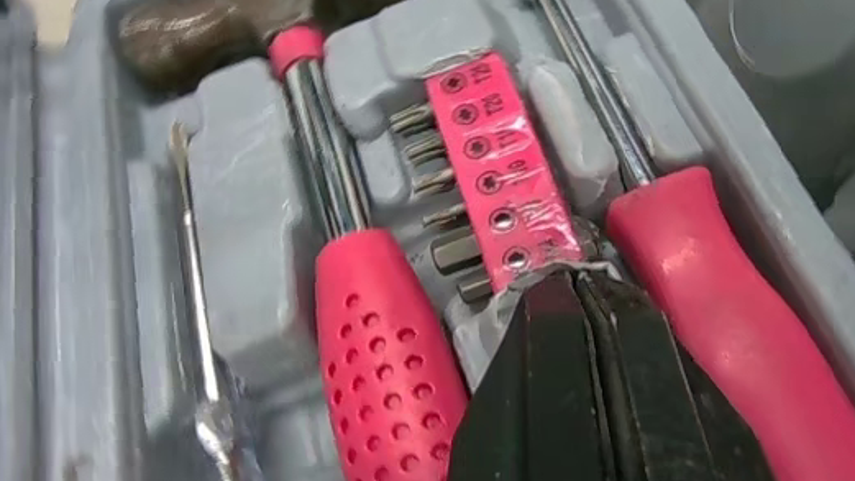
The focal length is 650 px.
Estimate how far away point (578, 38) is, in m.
0.116
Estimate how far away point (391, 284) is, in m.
0.099
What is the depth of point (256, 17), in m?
0.128
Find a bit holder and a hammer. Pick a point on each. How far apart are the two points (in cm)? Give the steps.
Bit holder: pixel (488, 173), depth: about 10.4 cm
Hammer: pixel (378, 378), depth: about 9.2 cm
Gap in the image plane: about 3.4 cm
Depth gap = 10.4 - 9.2 = 1.2 cm
Straight-line distance = sqrt(gap in the image plane^2 + depth gap^2) = sqrt(3.4^2 + 1.2^2) = 3.6 cm
